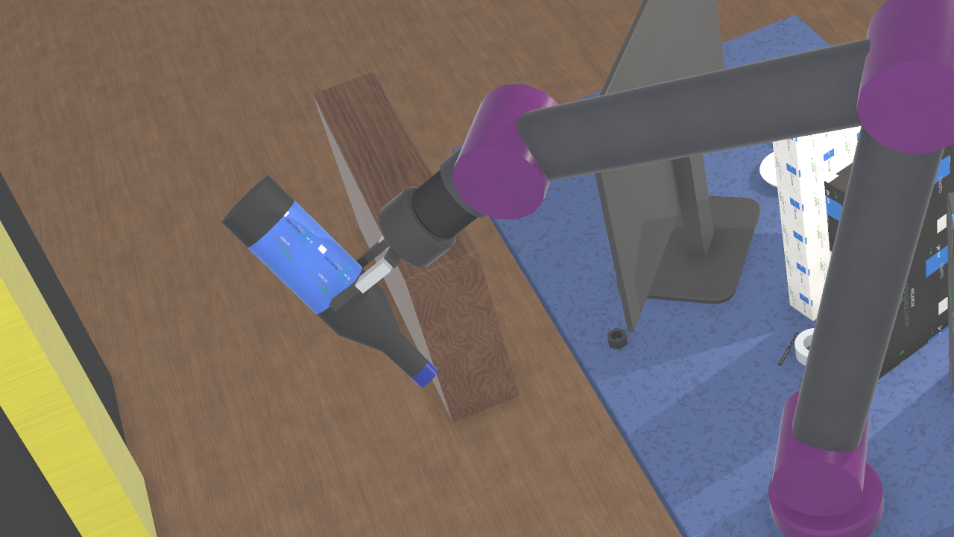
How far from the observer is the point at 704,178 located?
6.817ft

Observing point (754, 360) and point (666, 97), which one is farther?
point (754, 360)

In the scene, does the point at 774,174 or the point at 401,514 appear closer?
the point at 774,174

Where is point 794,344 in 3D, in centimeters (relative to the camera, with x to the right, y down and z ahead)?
(41.6, 9.9, 194.2)

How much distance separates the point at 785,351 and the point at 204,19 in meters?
2.95

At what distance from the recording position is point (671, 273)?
2.11 m

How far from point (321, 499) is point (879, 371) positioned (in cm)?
160.1

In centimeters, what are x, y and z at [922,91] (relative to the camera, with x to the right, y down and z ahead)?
(38.0, -15.1, 126.7)

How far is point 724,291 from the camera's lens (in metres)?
2.06

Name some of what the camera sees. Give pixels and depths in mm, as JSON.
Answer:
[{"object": "monitor", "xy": [672, 185], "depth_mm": 2026}]

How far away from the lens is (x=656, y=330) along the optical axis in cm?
204.2

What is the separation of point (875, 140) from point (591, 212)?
93.3 cm

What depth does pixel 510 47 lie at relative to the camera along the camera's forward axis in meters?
4.01

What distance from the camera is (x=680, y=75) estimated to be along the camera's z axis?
202.0 cm

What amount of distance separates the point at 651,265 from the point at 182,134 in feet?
7.71

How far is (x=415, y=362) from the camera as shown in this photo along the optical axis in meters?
1.73

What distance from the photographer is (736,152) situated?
7.518 feet

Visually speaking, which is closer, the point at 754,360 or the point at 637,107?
the point at 637,107
